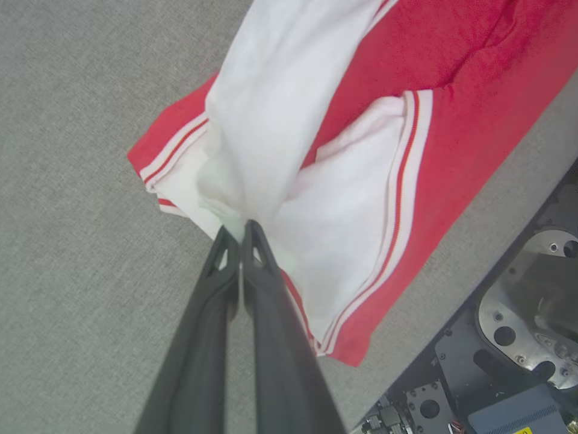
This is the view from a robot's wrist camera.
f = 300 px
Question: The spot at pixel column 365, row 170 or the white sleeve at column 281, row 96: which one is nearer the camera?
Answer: white sleeve at column 281, row 96

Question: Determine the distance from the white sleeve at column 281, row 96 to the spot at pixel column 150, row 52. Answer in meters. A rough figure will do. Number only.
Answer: 0.11

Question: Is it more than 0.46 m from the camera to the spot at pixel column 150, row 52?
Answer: No.

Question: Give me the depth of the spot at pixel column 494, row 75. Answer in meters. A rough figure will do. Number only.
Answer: 0.19

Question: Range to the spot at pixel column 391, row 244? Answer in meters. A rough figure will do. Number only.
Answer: 0.19

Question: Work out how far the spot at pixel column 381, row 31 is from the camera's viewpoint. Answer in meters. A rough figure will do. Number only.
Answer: 0.19

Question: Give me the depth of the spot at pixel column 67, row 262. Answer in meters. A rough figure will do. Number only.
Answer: 0.19

